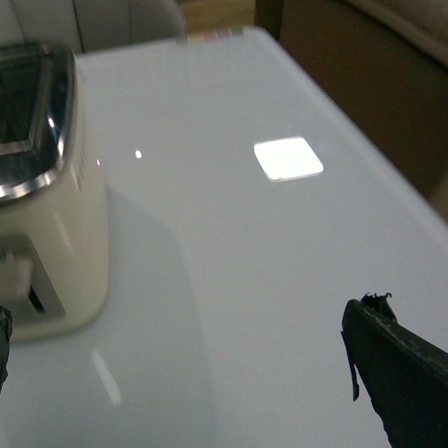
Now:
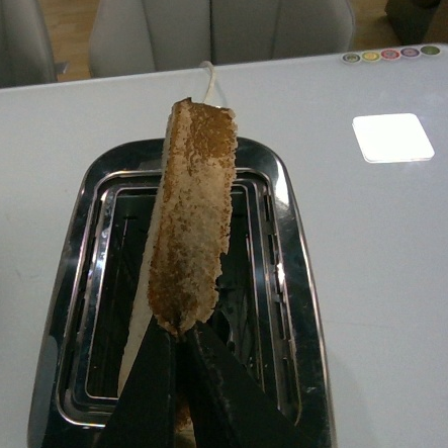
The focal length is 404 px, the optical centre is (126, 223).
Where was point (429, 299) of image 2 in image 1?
[230, 176]
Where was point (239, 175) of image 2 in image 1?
[37, 56]
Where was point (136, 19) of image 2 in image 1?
[13, 34]
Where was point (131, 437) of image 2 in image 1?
on the gripper
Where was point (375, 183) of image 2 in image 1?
[195, 114]
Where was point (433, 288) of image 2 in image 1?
[233, 169]
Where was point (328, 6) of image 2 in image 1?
[163, 11]
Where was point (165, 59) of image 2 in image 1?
hidden
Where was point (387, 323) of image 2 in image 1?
[200, 195]
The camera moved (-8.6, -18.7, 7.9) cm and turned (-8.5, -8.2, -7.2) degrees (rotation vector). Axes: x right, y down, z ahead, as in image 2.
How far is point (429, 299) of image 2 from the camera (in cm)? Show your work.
In image 1: (230, 176)
Lens distortion: small
With the camera's turn undone = (230, 176) rotated by (8.5, 8.2, 7.2) degrees = (308, 128)
Parallax in y = 128 − 299 = -171 px
Pixels from centre = 128 − 223 = -95 px
Depth = (focal length × move down − pixels from centre × move ahead) ÷ parallax = (404 × (-18.7) − (-95) × 7.9) ÷ (-171) = (-7554.8 − (-750.5)) ÷ (-171) = -6804.3 ÷ (-171) = 39.8 cm
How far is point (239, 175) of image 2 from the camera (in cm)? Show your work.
In image 1: (37, 56)
Lens distortion: small
With the camera's turn undone = (37, 56) rotated by (8.5, 8.2, 7.2) degrees = (118, -22)
Parallax in y = -22 − 175 = -197 px
Pixels from centre = -22 − 223 = -245 px
Depth = (focal length × move down − pixels from centre × move ahead) ÷ parallax = (404 × (-18.7) − (-245) × 7.9) ÷ (-197) = (-7554.8 − (-1935.5)) ÷ (-197) = -5619.3 ÷ (-197) = 28.5 cm
